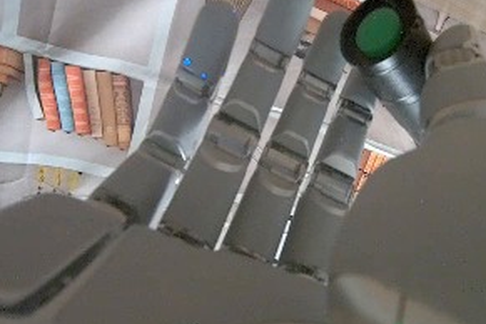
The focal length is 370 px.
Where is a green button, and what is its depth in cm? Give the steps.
Position in the image: (378, 34)
Opposite edges: (365, 19), (395, 48)
Size in the image = √((395 − 365)² + (48 − 19)²) = 42 px
Physical size ≈ 1.4 cm
Distance from the camera = focal length × physical size ÷ size in the image = 370 × 1.4 ÷ 42 = 12.3 cm
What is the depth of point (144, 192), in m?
0.107
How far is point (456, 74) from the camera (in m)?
0.097
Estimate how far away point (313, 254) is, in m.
0.121
